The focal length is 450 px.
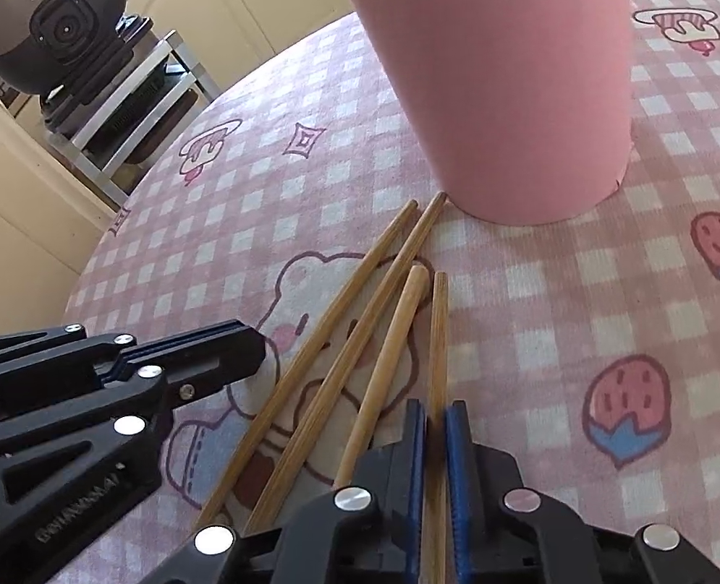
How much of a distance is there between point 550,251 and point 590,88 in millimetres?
57

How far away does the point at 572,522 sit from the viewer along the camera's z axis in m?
0.066

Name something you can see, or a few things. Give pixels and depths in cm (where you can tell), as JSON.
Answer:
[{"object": "metal rack", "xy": [143, 100], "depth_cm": 75.5}, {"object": "dark round appliance", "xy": [46, 14]}, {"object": "pink cup", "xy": [498, 71], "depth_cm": 9.5}]

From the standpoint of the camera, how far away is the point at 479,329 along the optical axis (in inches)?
5.35

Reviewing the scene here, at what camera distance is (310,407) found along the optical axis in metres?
0.143

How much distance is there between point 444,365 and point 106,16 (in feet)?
2.766

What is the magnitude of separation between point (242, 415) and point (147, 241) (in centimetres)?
14.5

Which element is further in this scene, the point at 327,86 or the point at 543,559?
the point at 327,86

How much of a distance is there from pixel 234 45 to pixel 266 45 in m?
0.149

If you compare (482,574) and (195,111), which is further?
(195,111)

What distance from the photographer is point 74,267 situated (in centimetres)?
35.0

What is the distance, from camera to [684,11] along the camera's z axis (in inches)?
6.56

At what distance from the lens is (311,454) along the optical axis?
0.140 metres

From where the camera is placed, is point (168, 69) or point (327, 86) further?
point (168, 69)

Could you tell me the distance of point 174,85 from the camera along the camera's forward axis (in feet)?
2.501

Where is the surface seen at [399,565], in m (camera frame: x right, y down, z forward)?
(0.005, 0.047, 0.067)

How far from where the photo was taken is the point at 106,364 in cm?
13.4

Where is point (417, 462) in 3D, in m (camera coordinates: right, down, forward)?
(0.012, 0.037, 0.092)
